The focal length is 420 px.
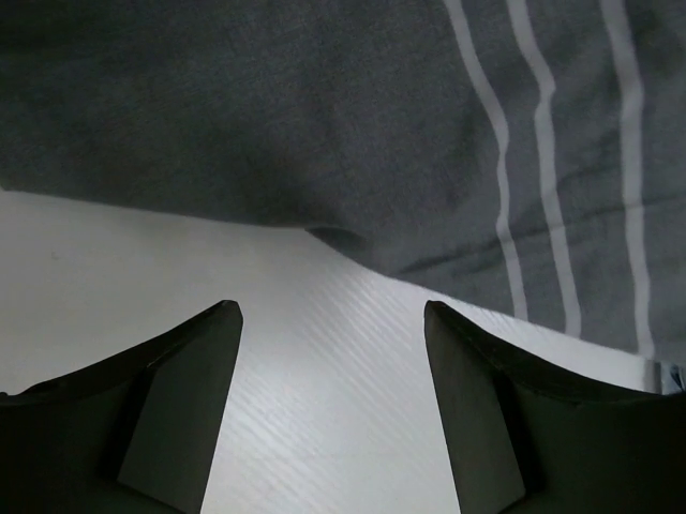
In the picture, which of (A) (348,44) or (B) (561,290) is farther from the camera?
(B) (561,290)

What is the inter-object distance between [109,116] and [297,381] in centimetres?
13.2

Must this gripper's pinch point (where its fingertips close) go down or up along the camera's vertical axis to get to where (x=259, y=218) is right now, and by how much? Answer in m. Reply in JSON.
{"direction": "up", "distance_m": 0.034}

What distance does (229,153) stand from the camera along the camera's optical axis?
0.513ft

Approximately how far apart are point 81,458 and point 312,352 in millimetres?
133

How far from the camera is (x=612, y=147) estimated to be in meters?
0.191

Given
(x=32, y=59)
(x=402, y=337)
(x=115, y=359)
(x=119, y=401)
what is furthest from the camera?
(x=402, y=337)

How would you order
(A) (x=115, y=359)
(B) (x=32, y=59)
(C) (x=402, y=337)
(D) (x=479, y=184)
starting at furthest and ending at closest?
(C) (x=402, y=337) → (D) (x=479, y=184) → (B) (x=32, y=59) → (A) (x=115, y=359)

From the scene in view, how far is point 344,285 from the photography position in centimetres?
18.5

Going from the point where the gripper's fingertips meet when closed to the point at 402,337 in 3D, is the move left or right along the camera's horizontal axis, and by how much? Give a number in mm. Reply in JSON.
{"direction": "right", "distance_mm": 33}

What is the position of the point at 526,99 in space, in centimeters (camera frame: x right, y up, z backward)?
(7.6, 6.9, -17.6)

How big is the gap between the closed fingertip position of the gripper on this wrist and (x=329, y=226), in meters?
0.039

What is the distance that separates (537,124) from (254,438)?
0.633 ft

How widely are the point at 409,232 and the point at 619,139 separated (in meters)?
0.109

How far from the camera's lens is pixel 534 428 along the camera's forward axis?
0.204 ft

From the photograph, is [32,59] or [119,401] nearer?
[119,401]

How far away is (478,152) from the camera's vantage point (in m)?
0.174

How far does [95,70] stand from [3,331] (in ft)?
0.353

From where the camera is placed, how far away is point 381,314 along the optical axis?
193mm

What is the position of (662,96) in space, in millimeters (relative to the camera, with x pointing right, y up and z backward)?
(141, 74, -185)

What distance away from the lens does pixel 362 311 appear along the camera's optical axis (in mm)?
191

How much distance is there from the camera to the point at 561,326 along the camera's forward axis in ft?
0.705

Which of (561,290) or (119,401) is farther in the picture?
(561,290)

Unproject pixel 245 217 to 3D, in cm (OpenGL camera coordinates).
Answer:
(-4.0, 1.8, -16.6)

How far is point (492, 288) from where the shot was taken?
0.201 metres

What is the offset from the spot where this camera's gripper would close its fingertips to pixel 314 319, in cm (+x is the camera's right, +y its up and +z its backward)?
(-0.8, -0.9, -3.8)

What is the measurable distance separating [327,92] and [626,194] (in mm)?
152
